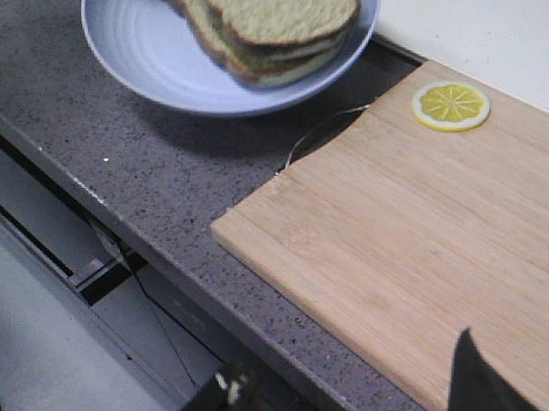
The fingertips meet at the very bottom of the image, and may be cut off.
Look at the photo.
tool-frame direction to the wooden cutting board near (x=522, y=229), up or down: down
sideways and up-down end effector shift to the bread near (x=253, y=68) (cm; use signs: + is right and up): [-7.0, 4.1]
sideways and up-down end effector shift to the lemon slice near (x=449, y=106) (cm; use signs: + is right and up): [7.7, 1.4]
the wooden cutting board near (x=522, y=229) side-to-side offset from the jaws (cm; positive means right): 11.0
